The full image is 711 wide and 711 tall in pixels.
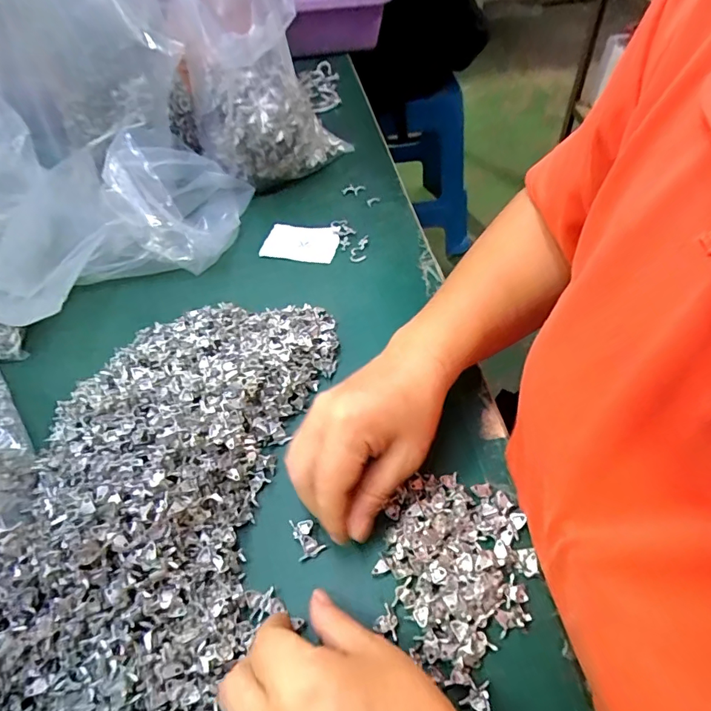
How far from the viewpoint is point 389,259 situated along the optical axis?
0.451m

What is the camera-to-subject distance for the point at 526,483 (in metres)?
0.265

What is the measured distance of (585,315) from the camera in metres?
0.215

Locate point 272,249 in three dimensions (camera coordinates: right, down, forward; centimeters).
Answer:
(-8.5, -10.8, 47.1)

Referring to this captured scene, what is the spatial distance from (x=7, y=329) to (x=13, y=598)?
0.261 metres

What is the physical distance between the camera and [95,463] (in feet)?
0.974

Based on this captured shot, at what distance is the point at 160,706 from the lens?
23.2 centimetres

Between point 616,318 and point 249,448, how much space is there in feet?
0.781

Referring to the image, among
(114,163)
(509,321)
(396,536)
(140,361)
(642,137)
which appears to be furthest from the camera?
(114,163)

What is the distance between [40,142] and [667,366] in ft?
2.012

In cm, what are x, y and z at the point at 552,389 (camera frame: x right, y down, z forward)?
(10.0, 1.7, 23.4)

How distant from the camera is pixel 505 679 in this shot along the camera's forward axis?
0.795ft

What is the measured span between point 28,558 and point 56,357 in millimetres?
230

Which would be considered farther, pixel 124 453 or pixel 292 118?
pixel 292 118

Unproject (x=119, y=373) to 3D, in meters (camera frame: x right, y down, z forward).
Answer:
(-0.178, 0.013, 0.347)

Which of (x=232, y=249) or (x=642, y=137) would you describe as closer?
(x=642, y=137)

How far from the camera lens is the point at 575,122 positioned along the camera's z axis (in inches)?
59.11

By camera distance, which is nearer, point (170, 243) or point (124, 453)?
point (124, 453)

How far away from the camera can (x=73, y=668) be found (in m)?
0.248

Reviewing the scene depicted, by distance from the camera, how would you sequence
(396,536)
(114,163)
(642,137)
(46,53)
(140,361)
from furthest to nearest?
1. (46,53)
2. (114,163)
3. (140,361)
4. (396,536)
5. (642,137)

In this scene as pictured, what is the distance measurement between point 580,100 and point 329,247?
141.7cm

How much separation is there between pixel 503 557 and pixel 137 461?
0.234 metres

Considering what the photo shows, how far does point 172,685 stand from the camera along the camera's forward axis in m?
0.238
